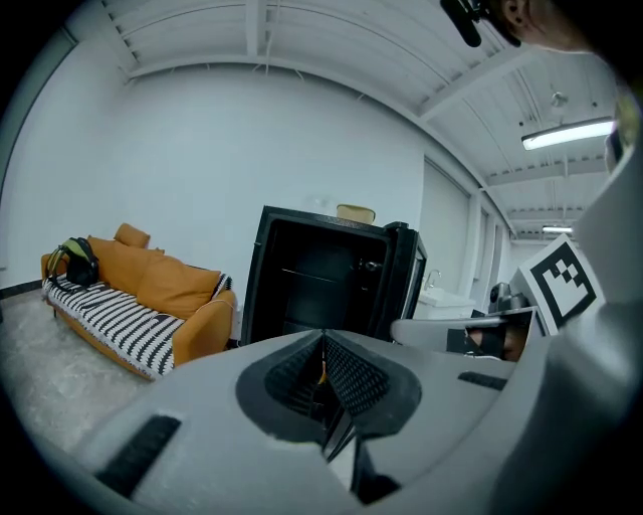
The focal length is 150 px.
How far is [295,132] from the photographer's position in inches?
40.31

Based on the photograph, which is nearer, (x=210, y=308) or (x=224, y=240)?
(x=210, y=308)

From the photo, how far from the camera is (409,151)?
1.357 metres

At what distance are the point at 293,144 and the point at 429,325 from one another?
4.452ft

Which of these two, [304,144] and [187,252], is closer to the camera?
[187,252]

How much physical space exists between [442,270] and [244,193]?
7.892 ft

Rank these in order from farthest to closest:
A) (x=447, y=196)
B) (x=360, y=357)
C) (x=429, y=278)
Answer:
(x=447, y=196), (x=429, y=278), (x=360, y=357)

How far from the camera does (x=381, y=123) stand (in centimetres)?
123.8

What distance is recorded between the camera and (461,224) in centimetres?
188.9

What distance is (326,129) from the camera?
1089 mm

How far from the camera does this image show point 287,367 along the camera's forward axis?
2.50 inches

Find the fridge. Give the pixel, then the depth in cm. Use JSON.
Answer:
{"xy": [323, 287], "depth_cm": 65.7}

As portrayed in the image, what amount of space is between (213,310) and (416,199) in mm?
1959

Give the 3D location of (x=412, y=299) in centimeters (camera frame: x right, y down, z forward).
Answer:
(37.1, 17.6, 55.5)

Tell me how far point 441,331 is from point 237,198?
1.203 m

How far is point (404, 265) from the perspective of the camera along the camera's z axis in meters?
0.304

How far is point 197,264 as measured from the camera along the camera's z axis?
913mm

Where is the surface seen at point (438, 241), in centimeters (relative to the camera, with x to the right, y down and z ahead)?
(151.2, -18.7, 167.5)
